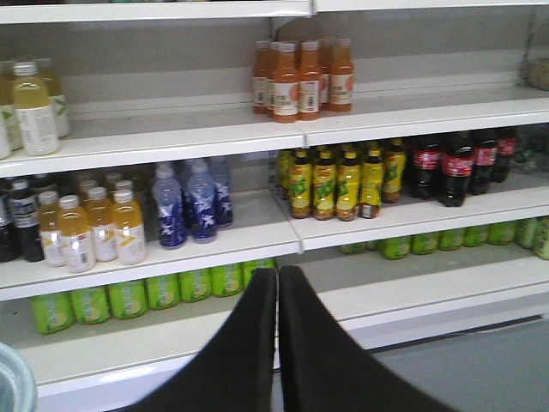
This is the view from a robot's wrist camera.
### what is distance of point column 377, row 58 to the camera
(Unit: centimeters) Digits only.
133.6

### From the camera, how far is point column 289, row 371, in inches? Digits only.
3.5

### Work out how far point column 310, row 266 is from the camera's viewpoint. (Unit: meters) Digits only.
1.476

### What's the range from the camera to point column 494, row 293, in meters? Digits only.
1.350

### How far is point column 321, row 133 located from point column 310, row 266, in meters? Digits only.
0.585

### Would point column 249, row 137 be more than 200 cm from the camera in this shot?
no

